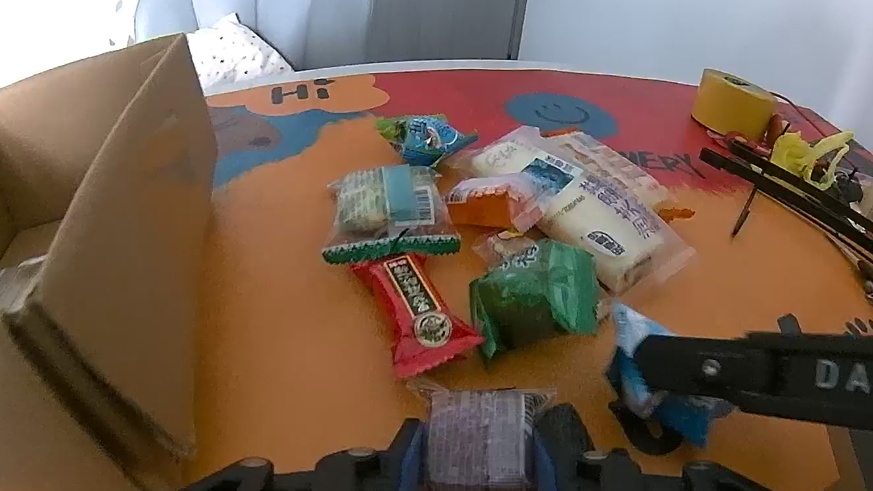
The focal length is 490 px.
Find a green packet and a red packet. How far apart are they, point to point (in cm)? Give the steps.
Green packet: pixel (538, 291), depth ≈ 17.6 cm
Red packet: pixel (423, 311), depth ≈ 18.7 cm
Difference in the image plane ≈ 4.3 cm
Depth difference = 18.7 − 17.6 = 1.1 cm
Total distance = √(difference in the image plane² + depth difference²) = √(4.3² + 1.1²) = 4.4 cm
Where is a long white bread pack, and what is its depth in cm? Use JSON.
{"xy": [591, 206], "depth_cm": 23.5}
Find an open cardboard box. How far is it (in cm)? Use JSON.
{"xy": [110, 258], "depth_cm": 10.1}
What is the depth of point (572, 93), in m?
0.416
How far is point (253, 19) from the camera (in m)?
0.754
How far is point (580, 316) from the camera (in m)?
0.171
